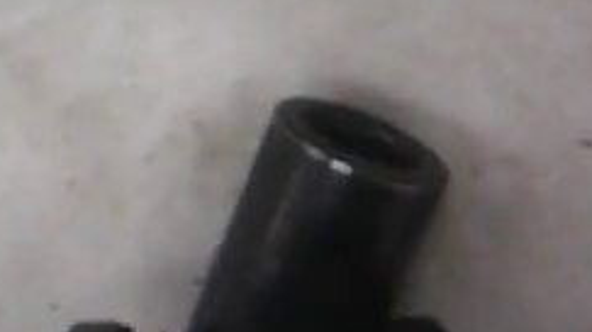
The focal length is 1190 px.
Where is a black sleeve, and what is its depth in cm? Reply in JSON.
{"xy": [305, 286], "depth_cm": 10.8}
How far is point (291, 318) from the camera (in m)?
0.109
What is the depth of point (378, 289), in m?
0.108
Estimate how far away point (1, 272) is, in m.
0.129
